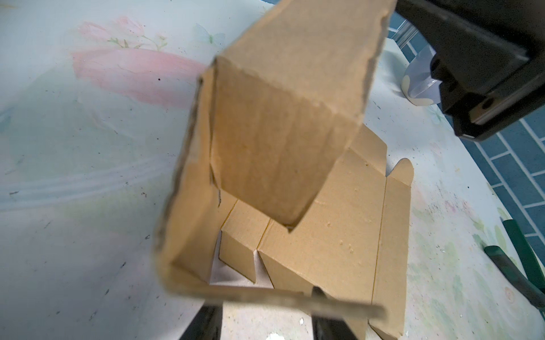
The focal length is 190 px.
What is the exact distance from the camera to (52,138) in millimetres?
155

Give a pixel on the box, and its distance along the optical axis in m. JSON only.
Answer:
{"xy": [339, 229], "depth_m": 0.226}

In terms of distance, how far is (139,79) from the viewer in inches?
7.99

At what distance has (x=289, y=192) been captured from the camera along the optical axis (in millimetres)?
63

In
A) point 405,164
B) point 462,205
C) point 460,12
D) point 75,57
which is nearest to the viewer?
point 460,12

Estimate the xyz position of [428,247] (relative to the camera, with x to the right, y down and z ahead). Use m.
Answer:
(0.247, 0.087, 0.287)

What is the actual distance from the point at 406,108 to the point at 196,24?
1.476ft

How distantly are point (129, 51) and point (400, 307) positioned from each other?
0.41 metres

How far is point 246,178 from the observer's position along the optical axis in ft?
0.22

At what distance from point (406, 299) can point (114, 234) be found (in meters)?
0.32

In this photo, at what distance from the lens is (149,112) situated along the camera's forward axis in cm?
19.4

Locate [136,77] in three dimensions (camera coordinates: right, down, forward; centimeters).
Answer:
(-13.6, -10.7, 20.2)

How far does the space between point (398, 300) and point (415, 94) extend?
16.31 inches

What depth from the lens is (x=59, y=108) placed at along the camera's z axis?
16.4 cm

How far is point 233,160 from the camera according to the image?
0.06 m

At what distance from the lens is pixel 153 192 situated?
0.552ft

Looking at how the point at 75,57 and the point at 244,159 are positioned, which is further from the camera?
the point at 75,57

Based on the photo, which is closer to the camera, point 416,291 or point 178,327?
point 178,327
